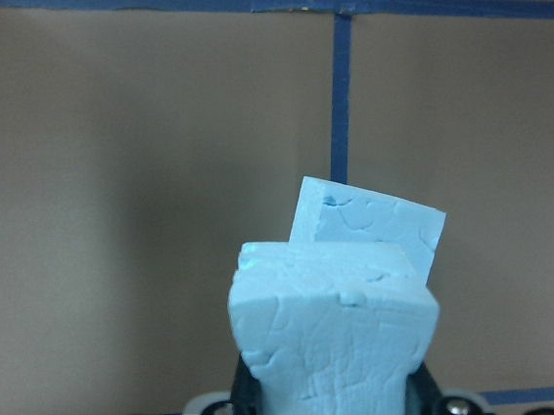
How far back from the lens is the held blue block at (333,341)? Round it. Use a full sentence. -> The distance from the camera to the held blue block at (333,341) is 13 cm.
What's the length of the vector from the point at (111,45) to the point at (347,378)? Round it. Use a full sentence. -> Measured in 3D, the distance from the point at (111,45) to the point at (347,378) is 21 cm.
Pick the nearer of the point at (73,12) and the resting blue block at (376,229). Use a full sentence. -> Measured from the camera, the closer of the point at (73,12) and the resting blue block at (376,229) is the resting blue block at (376,229).
